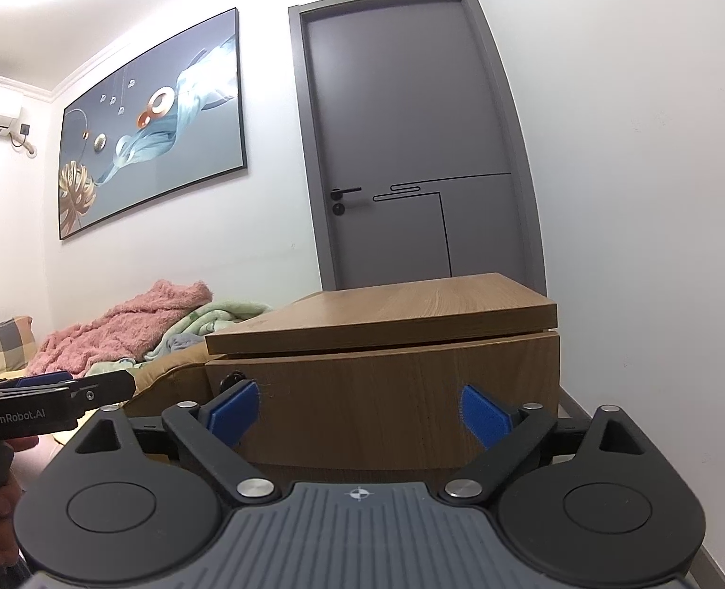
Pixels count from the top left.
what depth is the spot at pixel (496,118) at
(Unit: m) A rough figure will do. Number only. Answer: 1.35
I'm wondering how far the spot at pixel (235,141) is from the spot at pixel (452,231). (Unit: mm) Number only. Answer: 1045
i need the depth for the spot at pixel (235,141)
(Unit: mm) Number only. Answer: 1438
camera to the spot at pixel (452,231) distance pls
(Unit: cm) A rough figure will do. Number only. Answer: 144
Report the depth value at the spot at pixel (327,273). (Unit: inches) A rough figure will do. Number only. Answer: 58
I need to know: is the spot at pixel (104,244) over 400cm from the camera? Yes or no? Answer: No
